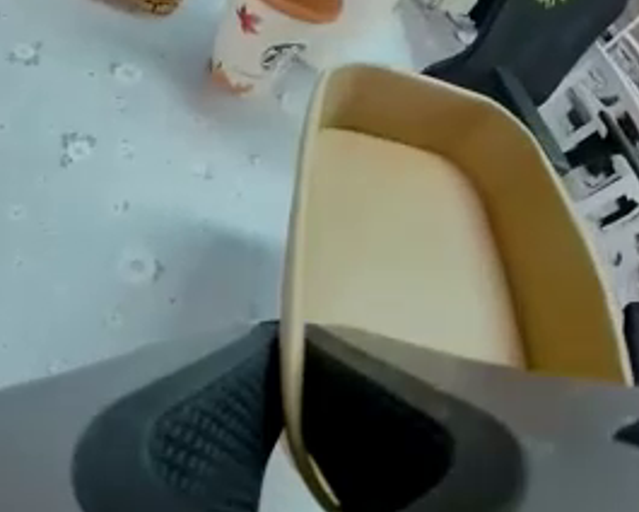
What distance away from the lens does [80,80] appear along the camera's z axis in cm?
20.8

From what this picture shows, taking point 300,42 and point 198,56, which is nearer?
point 300,42

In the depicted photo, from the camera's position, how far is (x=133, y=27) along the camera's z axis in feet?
0.795

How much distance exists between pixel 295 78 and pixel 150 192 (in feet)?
0.613

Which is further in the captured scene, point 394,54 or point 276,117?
point 394,54

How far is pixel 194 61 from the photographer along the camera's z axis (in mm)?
265

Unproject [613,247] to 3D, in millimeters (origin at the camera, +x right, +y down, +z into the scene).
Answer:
(2247, 66, 2471)

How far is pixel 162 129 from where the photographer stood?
0.234 m

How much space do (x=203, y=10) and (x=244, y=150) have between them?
0.168m

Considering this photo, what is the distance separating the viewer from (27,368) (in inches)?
6.23

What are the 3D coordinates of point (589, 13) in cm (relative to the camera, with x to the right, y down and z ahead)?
(77.3, -60.4, 73.3)

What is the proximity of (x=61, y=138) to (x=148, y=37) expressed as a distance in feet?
0.412

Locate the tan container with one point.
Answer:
(411, 252)

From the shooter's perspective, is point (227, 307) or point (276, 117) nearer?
point (227, 307)

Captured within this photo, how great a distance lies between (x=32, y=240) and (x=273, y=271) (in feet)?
0.491

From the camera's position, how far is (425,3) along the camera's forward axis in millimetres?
2410

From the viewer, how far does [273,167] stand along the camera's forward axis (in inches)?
10.79

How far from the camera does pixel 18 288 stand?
0.164 metres
